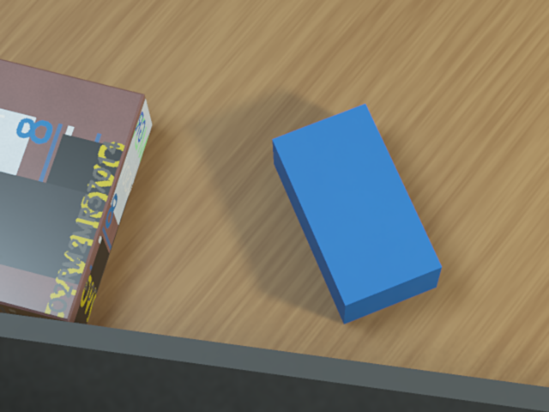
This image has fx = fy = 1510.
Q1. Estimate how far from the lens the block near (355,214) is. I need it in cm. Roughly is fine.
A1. 53 centimetres

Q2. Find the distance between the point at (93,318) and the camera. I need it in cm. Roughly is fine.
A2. 55 centimetres

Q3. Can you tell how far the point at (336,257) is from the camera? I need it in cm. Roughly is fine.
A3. 53 centimetres

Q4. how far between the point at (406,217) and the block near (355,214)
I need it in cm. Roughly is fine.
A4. 2 centimetres

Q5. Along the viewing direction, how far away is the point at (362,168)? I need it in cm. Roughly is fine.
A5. 54 centimetres

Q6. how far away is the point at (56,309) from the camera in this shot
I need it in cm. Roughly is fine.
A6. 52 centimetres

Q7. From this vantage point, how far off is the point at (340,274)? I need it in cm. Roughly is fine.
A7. 53 centimetres

